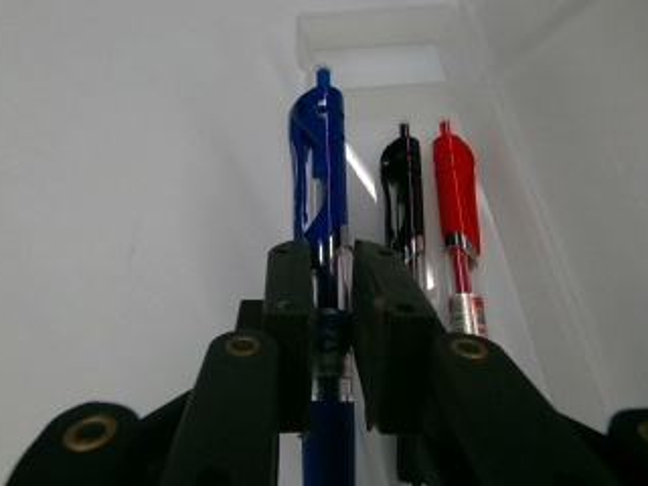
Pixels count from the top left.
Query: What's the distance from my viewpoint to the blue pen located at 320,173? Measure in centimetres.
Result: About 11.2 cm.
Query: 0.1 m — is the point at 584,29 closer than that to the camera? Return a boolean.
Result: false
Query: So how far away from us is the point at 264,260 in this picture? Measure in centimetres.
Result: It's about 16.7 cm away.
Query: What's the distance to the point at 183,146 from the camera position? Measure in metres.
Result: Depth: 0.181 m.
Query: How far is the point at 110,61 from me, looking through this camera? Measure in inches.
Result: That's 7.6 in.
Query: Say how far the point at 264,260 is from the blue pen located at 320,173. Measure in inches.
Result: About 2.5 in apart.
